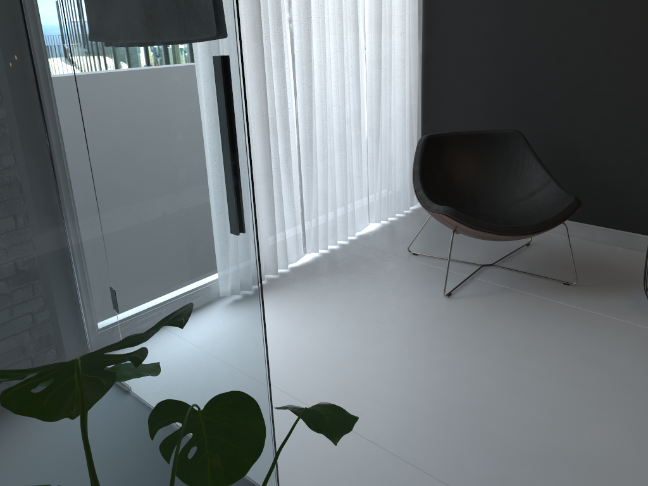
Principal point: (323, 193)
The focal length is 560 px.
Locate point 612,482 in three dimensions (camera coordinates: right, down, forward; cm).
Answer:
(85, 85, 164)

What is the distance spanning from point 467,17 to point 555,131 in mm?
900

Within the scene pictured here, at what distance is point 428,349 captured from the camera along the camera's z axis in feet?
7.68

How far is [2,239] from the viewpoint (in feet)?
3.11

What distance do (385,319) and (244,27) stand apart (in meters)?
1.52

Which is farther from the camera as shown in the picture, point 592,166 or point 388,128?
point 388,128

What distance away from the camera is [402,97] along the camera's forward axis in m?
3.68

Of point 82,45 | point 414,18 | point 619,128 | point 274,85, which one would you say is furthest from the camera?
point 414,18

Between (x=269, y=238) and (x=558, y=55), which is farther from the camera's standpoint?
(x=558, y=55)

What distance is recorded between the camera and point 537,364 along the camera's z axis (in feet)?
7.24

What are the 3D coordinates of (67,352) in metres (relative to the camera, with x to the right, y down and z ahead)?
(-0.49, 0.31, 1.07)

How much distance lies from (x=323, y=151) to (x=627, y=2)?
1.78 metres

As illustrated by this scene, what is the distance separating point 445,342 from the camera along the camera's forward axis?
2.39m

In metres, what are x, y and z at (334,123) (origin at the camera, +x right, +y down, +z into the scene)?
(0.06, -0.41, 3.29)

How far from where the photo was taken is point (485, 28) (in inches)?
136

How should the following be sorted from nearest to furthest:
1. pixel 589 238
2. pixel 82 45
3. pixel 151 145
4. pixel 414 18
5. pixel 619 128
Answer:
1. pixel 82 45
2. pixel 151 145
3. pixel 619 128
4. pixel 589 238
5. pixel 414 18

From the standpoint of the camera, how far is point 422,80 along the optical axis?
152 inches

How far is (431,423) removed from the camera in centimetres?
192

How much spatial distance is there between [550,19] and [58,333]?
3062 mm

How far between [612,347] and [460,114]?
6.11 ft

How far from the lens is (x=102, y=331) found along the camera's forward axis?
1116 millimetres

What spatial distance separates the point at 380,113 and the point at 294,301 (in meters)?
1.34

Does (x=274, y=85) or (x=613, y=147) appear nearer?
(x=274, y=85)
